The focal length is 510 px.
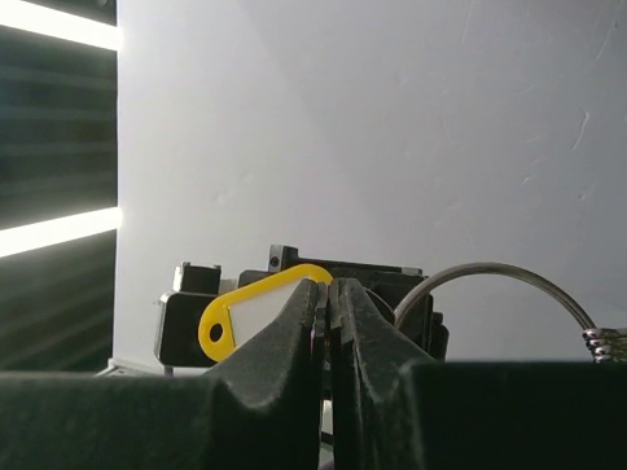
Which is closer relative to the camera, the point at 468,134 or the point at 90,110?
the point at 468,134

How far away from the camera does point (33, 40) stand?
2.227 m

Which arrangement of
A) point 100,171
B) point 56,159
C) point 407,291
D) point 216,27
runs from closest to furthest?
point 407,291, point 216,27, point 56,159, point 100,171

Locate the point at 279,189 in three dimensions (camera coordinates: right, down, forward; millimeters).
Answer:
(-57, -78, 877)

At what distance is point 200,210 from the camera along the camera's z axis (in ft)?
3.078

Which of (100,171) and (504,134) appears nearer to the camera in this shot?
(504,134)

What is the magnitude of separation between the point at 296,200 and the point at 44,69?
197.2 cm

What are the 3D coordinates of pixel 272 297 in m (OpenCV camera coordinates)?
(-0.012, 0.019, 0.160)

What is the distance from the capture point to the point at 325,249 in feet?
2.889

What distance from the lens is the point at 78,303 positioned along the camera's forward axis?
2.866 meters

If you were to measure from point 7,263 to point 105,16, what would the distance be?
1281 mm

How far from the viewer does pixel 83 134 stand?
2578 mm

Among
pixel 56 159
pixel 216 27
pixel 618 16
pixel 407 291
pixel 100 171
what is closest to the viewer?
pixel 407 291

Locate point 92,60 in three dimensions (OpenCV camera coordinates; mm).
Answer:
(-1088, -865, 2537)

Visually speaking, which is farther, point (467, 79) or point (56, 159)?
point (56, 159)

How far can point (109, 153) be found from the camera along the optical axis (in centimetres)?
276.8

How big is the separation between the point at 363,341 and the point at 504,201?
0.724m

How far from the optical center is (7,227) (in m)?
2.256

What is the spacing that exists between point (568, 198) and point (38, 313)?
2.620 metres

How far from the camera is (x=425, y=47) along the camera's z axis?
29.18 inches

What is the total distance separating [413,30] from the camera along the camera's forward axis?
74.1cm

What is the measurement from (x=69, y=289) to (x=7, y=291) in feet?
1.221

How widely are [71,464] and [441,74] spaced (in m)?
0.784
